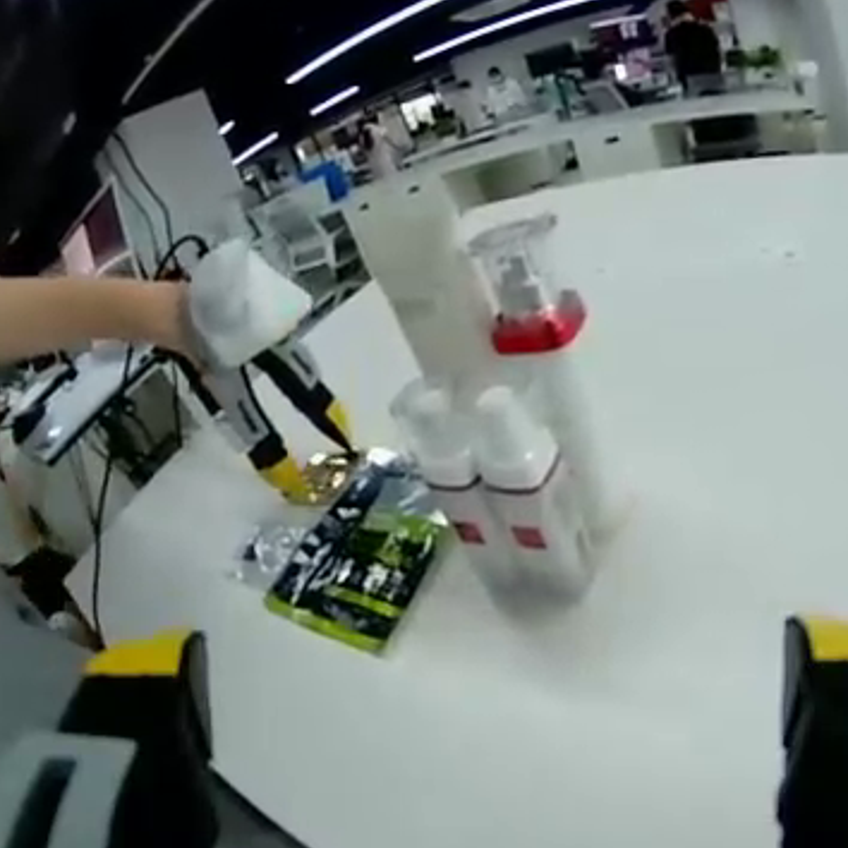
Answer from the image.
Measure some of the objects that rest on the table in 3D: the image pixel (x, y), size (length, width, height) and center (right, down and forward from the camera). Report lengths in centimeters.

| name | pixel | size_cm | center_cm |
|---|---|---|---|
| white bottle | [525, 477] | [3.0, 2.2, 11.3] | [5.0, 4.2, 20.9] |

